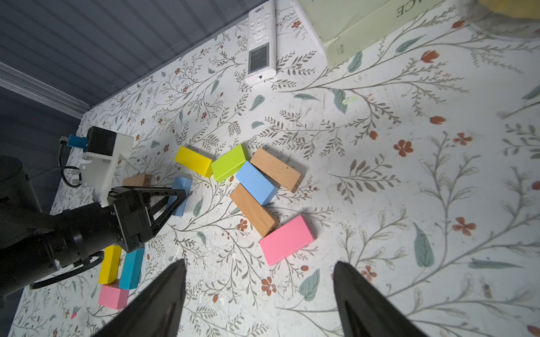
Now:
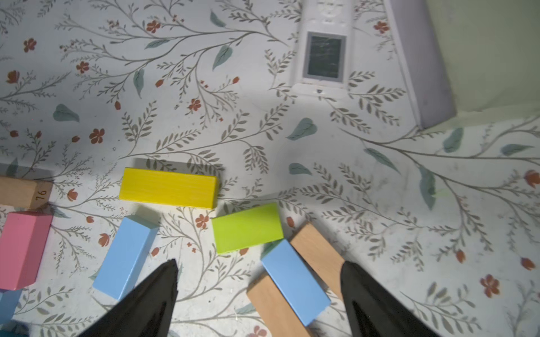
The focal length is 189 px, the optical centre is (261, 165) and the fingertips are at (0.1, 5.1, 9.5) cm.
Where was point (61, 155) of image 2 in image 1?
[154, 162]
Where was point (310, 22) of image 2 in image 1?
[249, 46]
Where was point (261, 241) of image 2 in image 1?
[235, 166]
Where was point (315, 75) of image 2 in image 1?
[254, 69]
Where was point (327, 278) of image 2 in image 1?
[277, 178]
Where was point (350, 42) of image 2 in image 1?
[272, 43]
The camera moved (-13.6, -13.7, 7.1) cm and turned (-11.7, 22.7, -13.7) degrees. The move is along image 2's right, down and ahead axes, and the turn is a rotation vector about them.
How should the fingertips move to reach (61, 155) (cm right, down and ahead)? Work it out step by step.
Match in image 1: (154, 162)
Lens distortion: small
With the camera's turn undone = (154, 162) rotated by (11.7, -22.7, 13.7) degrees = (20, 63)
Shift in y = 63 − 155 = -92 px
Pixels from centre = 63 − 165 = -102 px
Depth = (focal length × move down − pixels from centre × move ahead) / shift = (189 × (-13.7) − (-102) × 7.1) / (-92) = (-2589.3 − (-724.2)) / (-92) = -1865.1 / (-92) = 20.3 cm
Right of the camera = (x − centre x) × depth / focal length = (61 − 261) × 20.3 / 189 = -21.5 cm
Down from the camera = (y − centre y) × depth / focal length = (155 − 165) × 20.3 / 189 = -1.1 cm
Offset = (right, down, depth) − fingertips = (-21.5, -1.1, 20.3) − (0.1, 5.1, 9.5) = (-21.6, -6.2, 10.8) cm
Between the fingers? no
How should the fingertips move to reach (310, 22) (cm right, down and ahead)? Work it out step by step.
Match in image 1: (249, 46)
Lens distortion: small
With the camera's turn undone = (249, 46) rotated by (11.7, -22.7, 13.7) degrees = (202, -41)
Shift in x = 202 − 310 = -108 px
Pixels from centre = 202 − 261 = -59 px
Depth = (focal length × move right − pixels from centre × move ahead) / shift = (189 × (-13.6) − (-59) × 7.1) / (-108) = (-2570.4 − (-418.9)) / (-108) = -2151.5 / (-108) = 19.9 cm
Right of the camera ≈ 5.1 cm
Down from the camera ≈ -14.0 cm
Offset = (right, down, depth) − fingertips = (5.1, -14.0, 19.9) − (0.1, 5.1, 9.5) = (5.0, -19.1, 10.4) cm
Between the fingers? no
